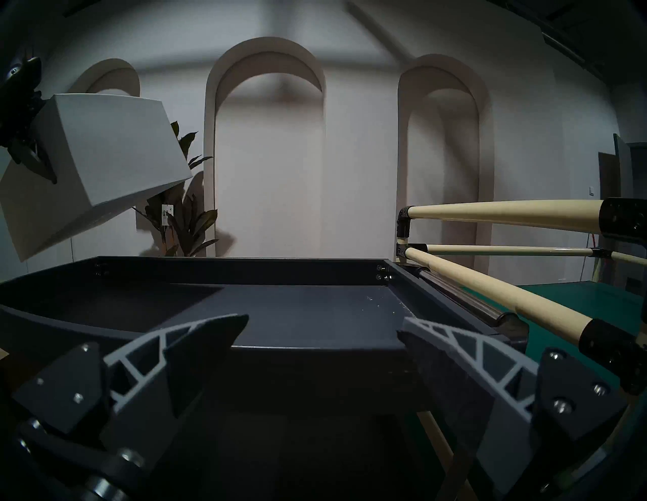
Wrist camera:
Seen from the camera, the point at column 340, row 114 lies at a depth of 161.1 centimetres.
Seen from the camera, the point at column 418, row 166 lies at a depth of 192.5 centimetres.
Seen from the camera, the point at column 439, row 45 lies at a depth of 159.5 centimetres.
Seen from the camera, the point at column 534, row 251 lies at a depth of 66.0 centimetres.
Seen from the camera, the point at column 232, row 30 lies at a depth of 146.1 centimetres.
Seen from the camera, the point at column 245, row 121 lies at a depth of 174.0 centimetres.
